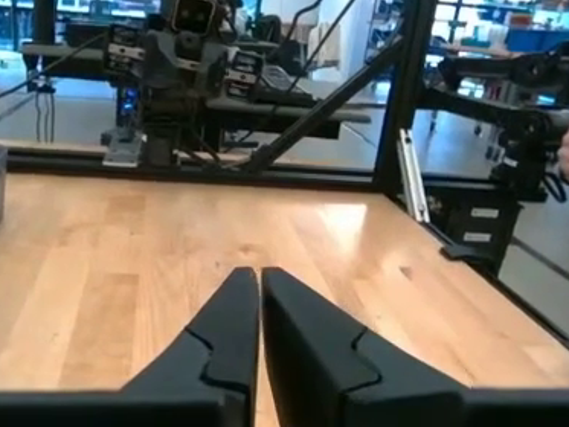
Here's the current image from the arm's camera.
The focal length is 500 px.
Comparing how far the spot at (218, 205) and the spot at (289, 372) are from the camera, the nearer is the spot at (289, 372).
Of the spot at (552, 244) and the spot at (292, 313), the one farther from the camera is the spot at (552, 244).
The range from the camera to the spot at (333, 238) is 62.1 cm.
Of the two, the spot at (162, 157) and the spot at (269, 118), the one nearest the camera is the spot at (162, 157).
